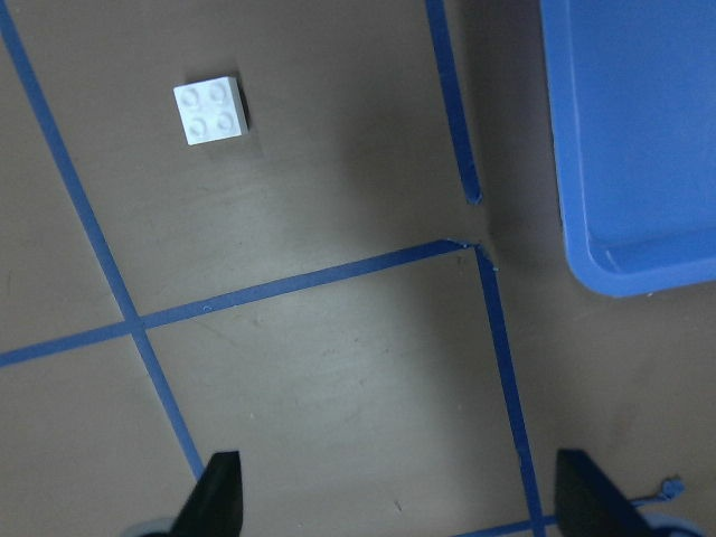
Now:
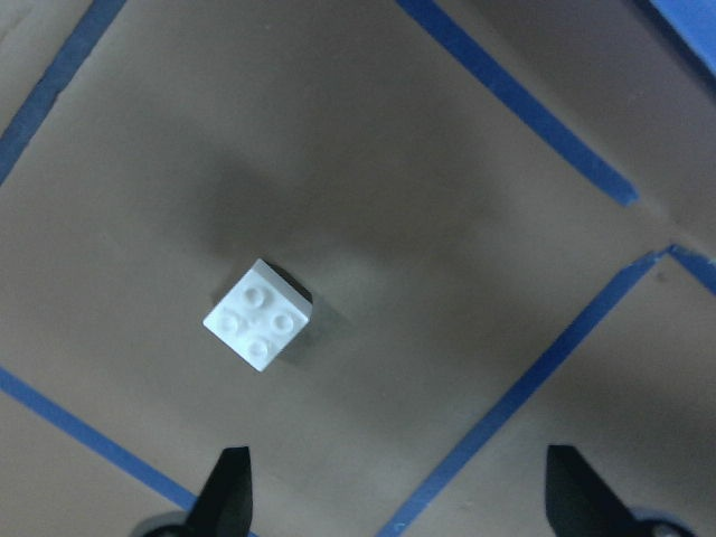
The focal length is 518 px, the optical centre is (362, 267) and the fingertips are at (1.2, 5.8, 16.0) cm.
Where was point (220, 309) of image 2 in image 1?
[189, 88]
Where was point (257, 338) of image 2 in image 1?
[201, 122]
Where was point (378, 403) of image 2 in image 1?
[247, 220]
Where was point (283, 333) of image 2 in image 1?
[219, 131]
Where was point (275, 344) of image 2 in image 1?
[210, 134]
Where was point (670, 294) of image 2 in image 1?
[459, 273]
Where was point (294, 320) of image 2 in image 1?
[232, 128]
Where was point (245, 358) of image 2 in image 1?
[185, 130]
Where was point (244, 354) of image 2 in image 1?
[186, 127]
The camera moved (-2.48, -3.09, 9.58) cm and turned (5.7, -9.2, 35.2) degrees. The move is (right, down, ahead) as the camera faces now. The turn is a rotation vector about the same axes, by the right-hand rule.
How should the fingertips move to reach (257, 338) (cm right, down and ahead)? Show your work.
Same point in image 1: (201, 122)
Lens distortion: small
Without the rotation = (201, 122) rotated by (-5.7, 9.2, -35.2) degrees = (250, 266)
Shift in y = 266 - 338 = -72 px
Pixels from centre = 266 - 267 = -1 px
Depth = (focal length * move down - pixels from centre * move ahead) / shift = (518 * (-3.09) - (-1) * 9.58) / (-72) = (-1600.62 - (-9.58)) / (-72) = -1591.04 / (-72) = 22.1 cm
Right of the camera = (x - centre x) * depth / focal length = (257 - 362) * 22.1 / 518 = -4.5 cm
Down from the camera = (y - centre y) * depth / focal length = (338 - 267) * 22.1 / 518 = 3.0 cm
From the fingertips = (right, down, depth) - fingertips = (-4.5, 3.0, 22.1) - (1.2, 5.8, 16.0) = (-5.7, -2.8, 6.1) cm
Would the fingertips close on that exact spot? no
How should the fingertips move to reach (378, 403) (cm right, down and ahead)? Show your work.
Same point in image 1: (247, 220)
Lens distortion: small
Without the rotation = (247, 220) rotated by (-5.7, 9.2, -35.2) degrees = (336, 318)
Shift in y = 318 - 403 = -85 px
Pixels from centre = 318 - 267 = 51 px
Depth = (focal length * move down - pixels from centre * move ahead) / shift = (518 * (-3.09) - 51 * 9.58) / (-85) = (-1600.62 - 488.58) / (-85) = -2089.2 / (-85) = 24.6 cm
Right of the camera = (x - centre x) * depth / focal length = (378 - 362) * 24.6 / 518 = 0.8 cm
Down from the camera = (y - centre y) * depth / focal length = (403 - 267) * 24.6 / 518 = 6.5 cm
From the fingertips = (right, down, depth) - fingertips = (0.8, 6.5, 24.6) - (1.2, 5.8, 16.0) = (-0.4, 0.7, 8.6) cm
Would the fingertips close on that exact spot? no
